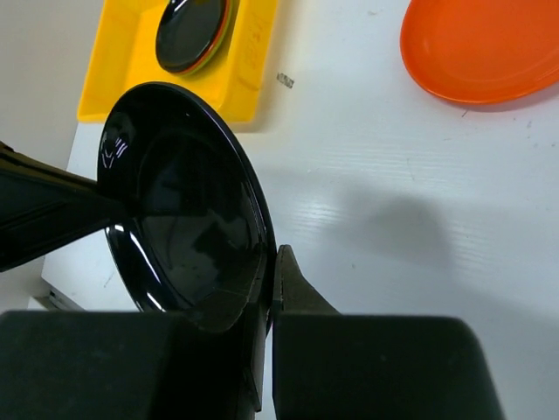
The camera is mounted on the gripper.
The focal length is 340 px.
Input: my fingertips and the orange plate at (472,52): how far apart? Use meters.
Output: Distance is 0.255m.
Input: How far must the arm move sideways so the gripper is aligned with the black plate at (190,251)? Use meters.
Output: My estimate is 0.051m to the left.
Input: what's the forward distance to the black plate at (190,251) from the fingertips along the gripper's pointing direction
Use meters.
Output: Roughly 0.028m ahead of the tips.
